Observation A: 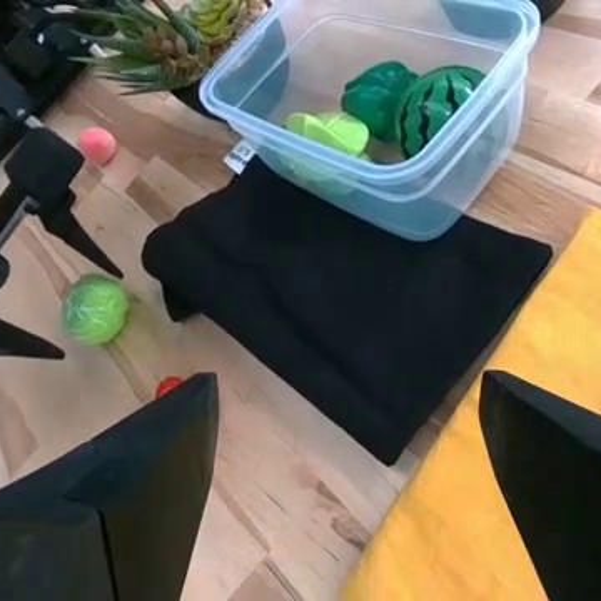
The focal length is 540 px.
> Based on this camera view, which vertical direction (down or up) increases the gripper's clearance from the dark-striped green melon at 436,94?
down
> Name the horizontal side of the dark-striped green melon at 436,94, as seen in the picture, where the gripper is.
left
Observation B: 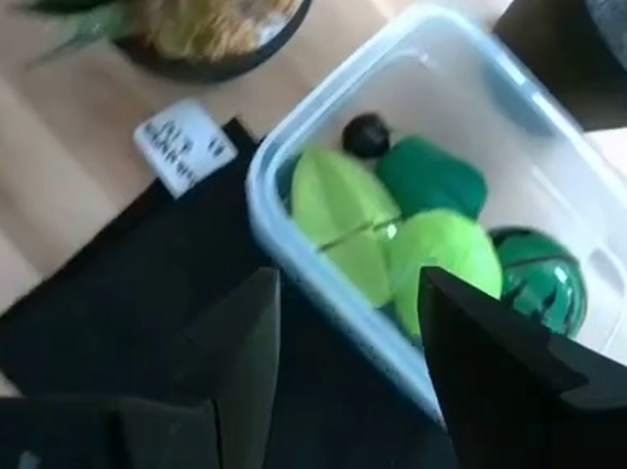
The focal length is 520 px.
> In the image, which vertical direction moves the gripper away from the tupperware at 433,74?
down
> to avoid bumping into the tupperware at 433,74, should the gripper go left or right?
left
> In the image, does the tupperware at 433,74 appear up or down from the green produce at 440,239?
up
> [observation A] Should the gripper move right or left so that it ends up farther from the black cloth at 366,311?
left
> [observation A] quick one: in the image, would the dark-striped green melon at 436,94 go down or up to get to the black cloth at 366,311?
down
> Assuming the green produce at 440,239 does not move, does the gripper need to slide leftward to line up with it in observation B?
No
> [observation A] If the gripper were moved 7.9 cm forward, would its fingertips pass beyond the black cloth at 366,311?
No
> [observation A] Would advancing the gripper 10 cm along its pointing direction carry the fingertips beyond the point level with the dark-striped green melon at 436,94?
No
